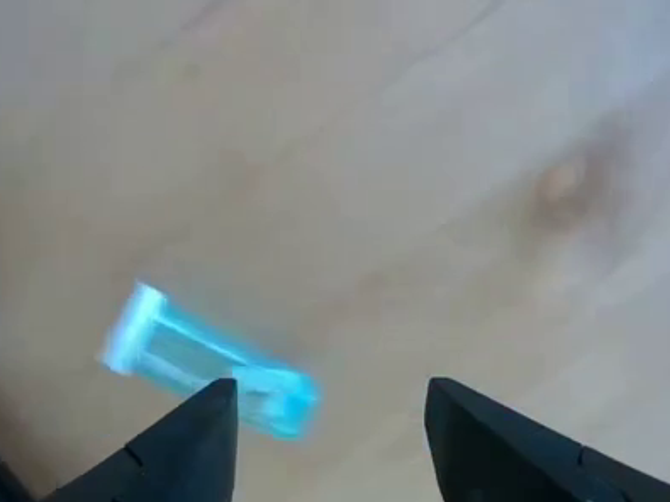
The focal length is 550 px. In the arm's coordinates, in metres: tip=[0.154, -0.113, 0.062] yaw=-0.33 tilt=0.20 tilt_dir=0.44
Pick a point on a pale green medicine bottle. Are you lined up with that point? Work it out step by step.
Pale green medicine bottle: pixel (209, 363)
Spot straight below the gripper: (277, 320)
Error right in the image ~ -0.024 m
Error up in the image ~ -0.014 m
Image right, in the arm's axes = (cos(yaw), sin(yaw)) = (cos(-0.33), sin(-0.33)) = (0.946, -0.324)
Image up, in the arm's axes = (-sin(yaw), cos(yaw)) = (0.324, 0.946)
Move = error right * image right + error up * image up = -0.024 * (0.946, -0.324) + (-0.014) * (0.324, 0.946) = (-0.027, -0.005) m
Goal = tip + move = (0.154, -0.113) + (-0.027, -0.005) = (0.127, -0.118) m
Distance to move = sqrt((-0.027)**2 + (-0.005)**2) = 0.027 m
Lined up (within 0.02 m)? 0.027 >= 0.02, so no
